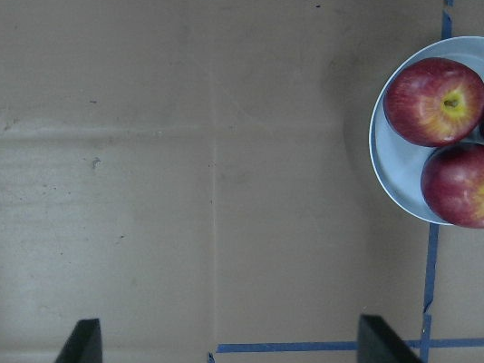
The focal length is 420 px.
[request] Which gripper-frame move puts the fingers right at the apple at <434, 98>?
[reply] 7.4 inches right / 4.0 inches up / 8.1 inches forward
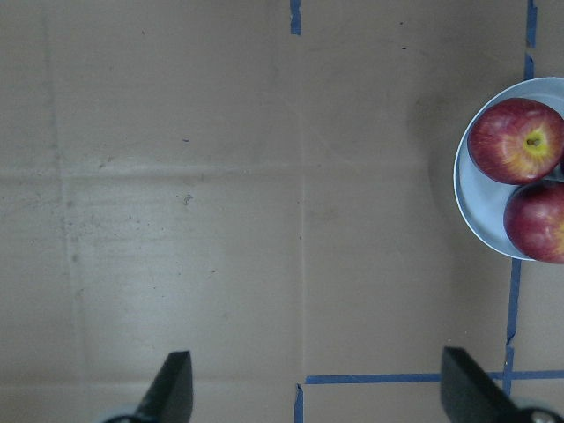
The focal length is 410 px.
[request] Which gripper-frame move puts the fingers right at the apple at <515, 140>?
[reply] 7.4 inches right / 3.9 inches up / 8.1 inches forward
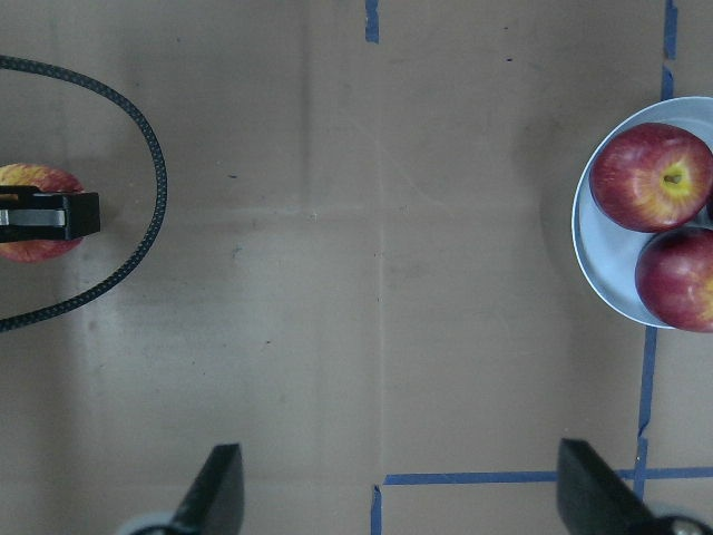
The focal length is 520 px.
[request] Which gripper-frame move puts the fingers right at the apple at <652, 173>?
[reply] 7.4 inches right / 4.0 inches up / 8.1 inches forward
